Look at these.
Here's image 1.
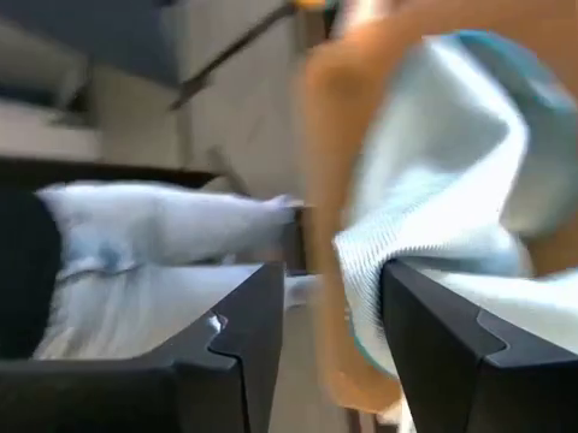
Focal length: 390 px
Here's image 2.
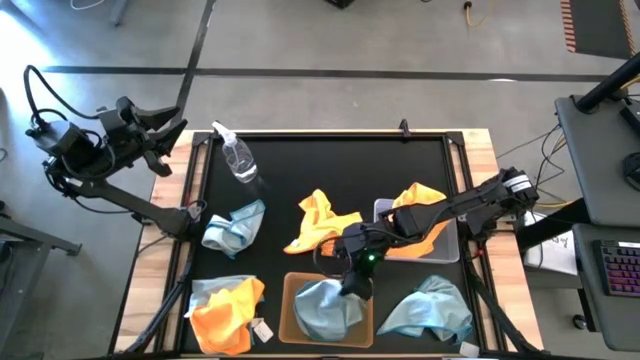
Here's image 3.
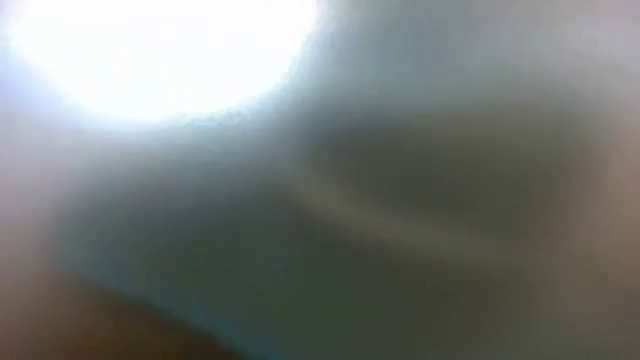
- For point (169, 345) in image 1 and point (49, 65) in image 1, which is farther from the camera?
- Point (49, 65) in image 1
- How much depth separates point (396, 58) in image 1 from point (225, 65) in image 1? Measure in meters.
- 1.82 m
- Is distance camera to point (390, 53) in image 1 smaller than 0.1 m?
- No
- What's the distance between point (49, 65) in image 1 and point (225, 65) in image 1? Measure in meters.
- 2.65 m
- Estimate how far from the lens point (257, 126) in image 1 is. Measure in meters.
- 1.87 m
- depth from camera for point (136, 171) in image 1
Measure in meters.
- 1.65 m
